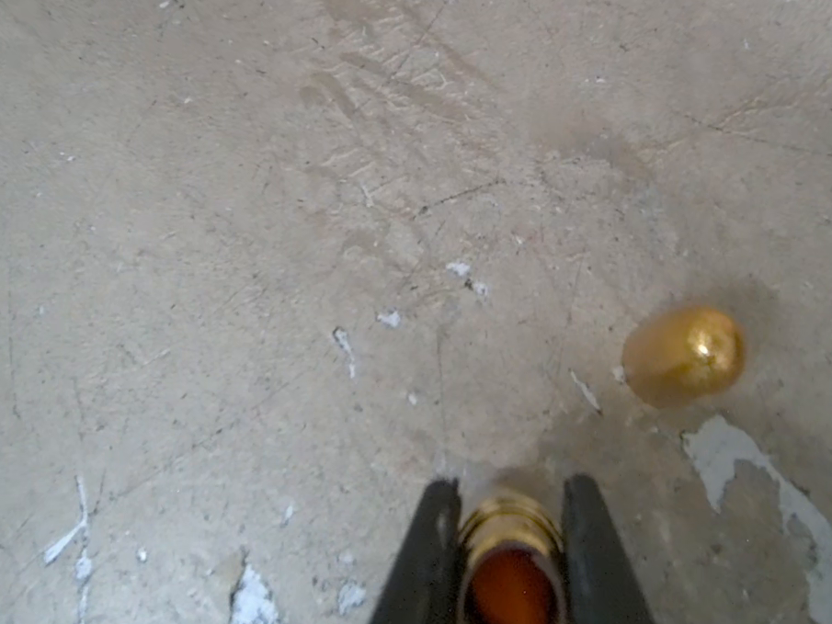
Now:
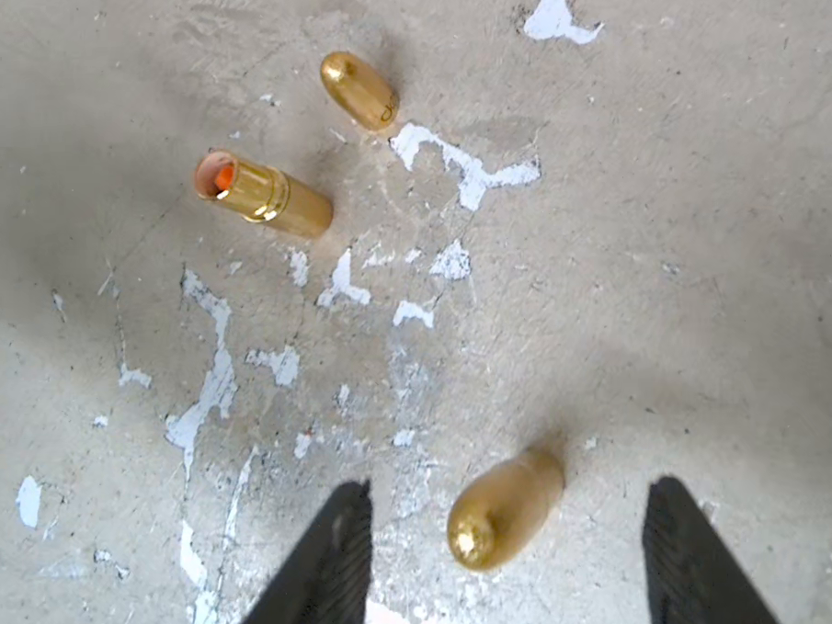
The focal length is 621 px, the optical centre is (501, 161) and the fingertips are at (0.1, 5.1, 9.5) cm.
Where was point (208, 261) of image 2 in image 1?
[296, 565]
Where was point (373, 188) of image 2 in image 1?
[645, 523]
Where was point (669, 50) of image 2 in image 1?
out of view
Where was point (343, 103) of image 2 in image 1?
[667, 372]
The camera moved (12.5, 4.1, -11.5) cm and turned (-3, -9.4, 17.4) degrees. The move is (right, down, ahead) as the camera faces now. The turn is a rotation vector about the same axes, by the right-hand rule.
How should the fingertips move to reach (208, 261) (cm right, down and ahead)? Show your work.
In image 1: (296, 565)
Lens distortion: small
With the camera's turn undone = (296, 565) rotated by (3, 9.4, -17.4) degrees = (524, 537)
Shift in x = 524 − 208 = 316 px
Pixels from centre = 524 − 501 = 23 px
Depth = (focal length × move right − pixels from centre × move ahead) / shift = (621 × 12.5 − 23 × (-11.5)) / 316 = (7762.5 − (-264.5)) / 316 = 8027 / 316 = 25.4 cm
Right of the camera ≈ -12.0 cm
Down from the camera ≈ 3.8 cm
Offset = (right, down, depth) − fingertips = (-12.0, 3.8, 25.4) − (0.1, 5.1, 9.5) = (-12.1, -1.3, 15.9) cm
Would closing now pinch that exact spot? no
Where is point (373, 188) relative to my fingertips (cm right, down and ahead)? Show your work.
In image 1: (645, 523)
Lens distortion: small
With the camera's turn undone = (645, 523) rotated by (3, 9.4, -17.4) degrees = (854, 427)
Shift in x = 854 − 373 = 481 px
Pixels from centre = 854 − 501 = 353 px
Depth = (focal length × move right − pixels from centre × move ahead) / shift = (621 × 12.5 − 353 × (-11.5)) / 481 = (7762.5 − (-4059.5)) / 481 = 11822 / 481 = 24.6 cm
Right of the camera = (x − centre x) × depth / focal length = (373 − 501) × 24.6 / 621 = -5.1 cm
Down from the camera = (y − centre y) × depth / focal length = (188 − 161) × 24.6 / 621 = 1.1 cm
Offset = (right, down, depth) − fingertips = (-5.1, 1.1, 24.6) − (0.1, 5.1, 9.5) = (-5.2, -4.0, 15.1) cm
Would closing now pinch that exact spot? no
